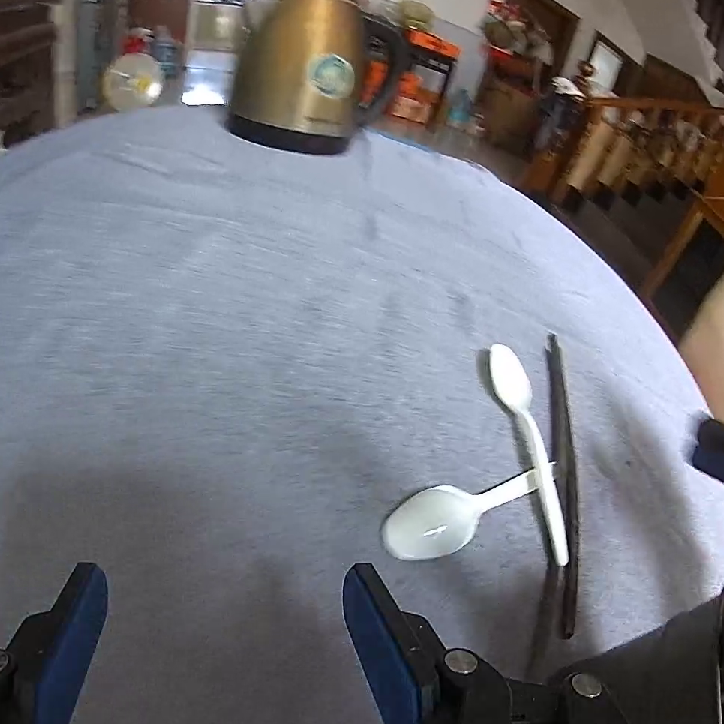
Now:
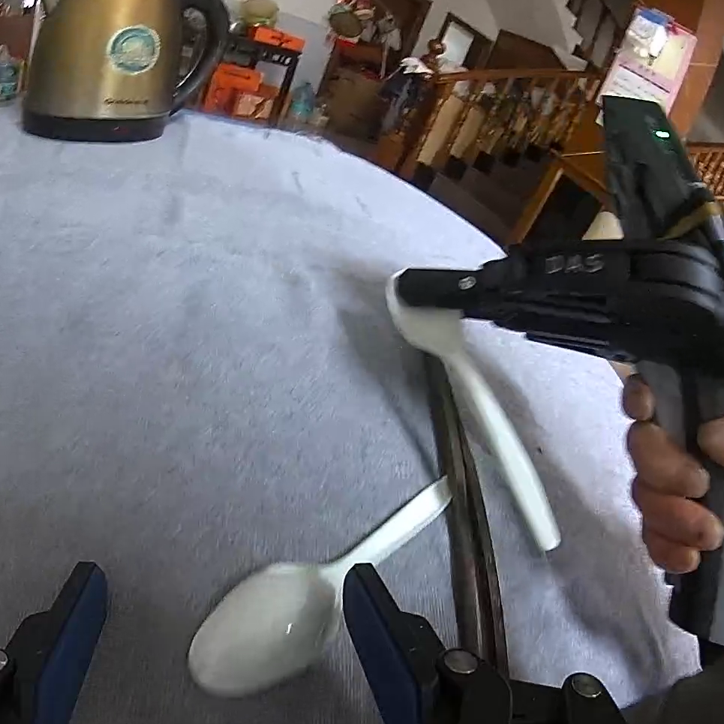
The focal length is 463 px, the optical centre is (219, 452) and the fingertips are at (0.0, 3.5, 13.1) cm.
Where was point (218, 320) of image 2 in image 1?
[409, 324]
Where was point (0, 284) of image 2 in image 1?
[246, 268]
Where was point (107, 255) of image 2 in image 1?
[325, 258]
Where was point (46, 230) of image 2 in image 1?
[274, 229]
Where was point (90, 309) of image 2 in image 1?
[319, 300]
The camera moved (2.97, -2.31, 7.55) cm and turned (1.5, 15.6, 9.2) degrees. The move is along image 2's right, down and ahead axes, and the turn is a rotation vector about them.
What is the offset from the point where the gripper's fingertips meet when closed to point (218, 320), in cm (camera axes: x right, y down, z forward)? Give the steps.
Same point in image 1: (409, 324)
Lens distortion: too large to triangulate
Estimated depth ≈ 20.8 cm
Right of the camera ≈ -0.1 cm
Down from the camera ≈ -6.1 cm
From the fingertips = (right, down, depth) - fingertips = (-0.1, -6.1, 20.8) - (0.0, 3.5, 13.1) = (-0.1, -9.6, 7.7) cm
If I closed now, would that point be between the fingertips? no
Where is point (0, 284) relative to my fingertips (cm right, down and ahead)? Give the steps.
Same point in image 1: (246, 268)
Lens distortion: too large to triangulate
Estimated depth ≈ 19.1 cm
Right of the camera ≈ -10.4 cm
Down from the camera ≈ -8.0 cm
From the fingertips = (right, down, depth) - fingertips = (-10.4, -8.0, 19.1) - (0.0, 3.5, 13.1) = (-10.4, -11.5, 6.0) cm
If I closed now, would that point be between the fingertips? no
